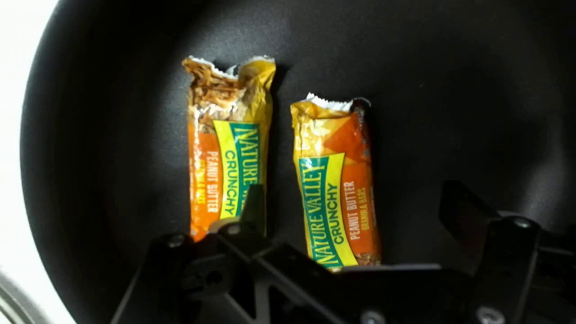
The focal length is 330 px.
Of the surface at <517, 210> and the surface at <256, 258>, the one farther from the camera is the surface at <517, 210>.
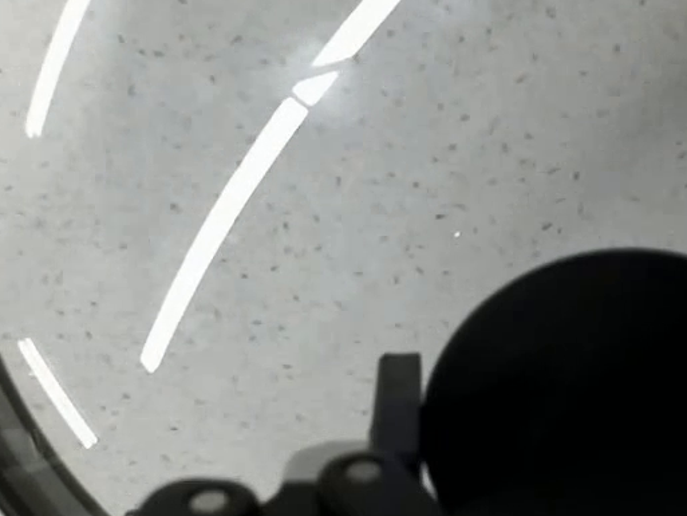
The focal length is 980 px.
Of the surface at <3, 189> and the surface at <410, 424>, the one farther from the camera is the surface at <3, 189>.
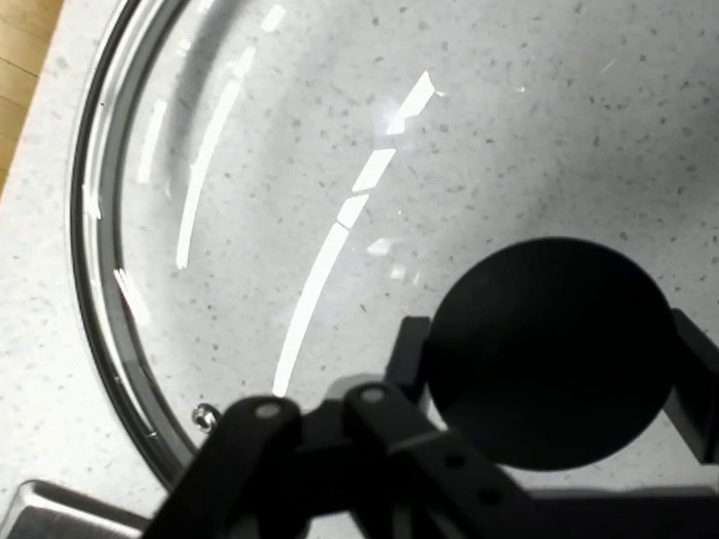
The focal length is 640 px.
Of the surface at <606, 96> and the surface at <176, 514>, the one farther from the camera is the surface at <606, 96>.
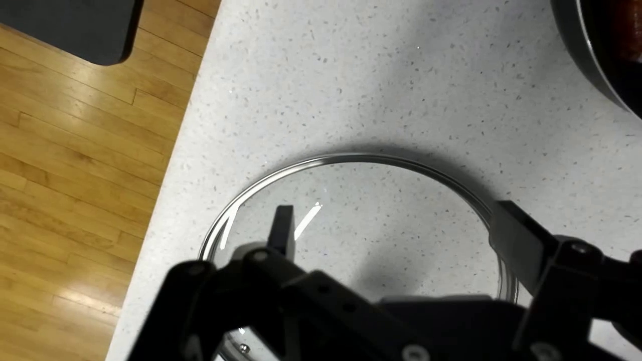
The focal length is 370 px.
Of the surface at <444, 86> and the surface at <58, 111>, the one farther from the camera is the surface at <58, 111>.
